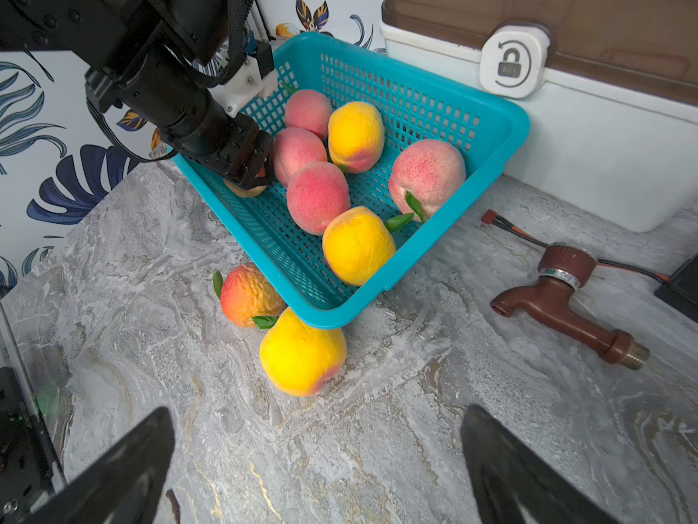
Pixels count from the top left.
Question: need to line up on the teal basket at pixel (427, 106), how much each way
Report lengths in cm.
Answer: right 11.6 centimeters, up 8.2 centimeters

Question: What vertical jog, in the gripper's own frame, puts the fingertips in line with the pink peach at pixel (317, 190), in cm?
Answer: up 0.5 centimeters

Question: Whether the brown tap is to the gripper's right. (yes/no)
Answer: yes

Question: hmm, the leaf at pixel (265, 322)... left of my hand or right?
Answer: left

Question: How far do I shift left or right to line up with the pink peach at pixel (317, 190), in cm?
Answer: left 0.6 centimeters

Question: Along the gripper's pointing direction, how far is the fingertip plane from the leaf at pixel (265, 322), in cm?
Answer: approximately 17.2 centimeters

Question: Is the pink peach at pixel (317, 190) beyond where the jaws end up after a 10 centimeters advance along their pointing direction? (yes/no)
Answer: yes

Question: Report the distance the brown tap lies ahead of the fingertips along the gripper's heading. Report lengths in cm.
Answer: approximately 16.6 centimeters

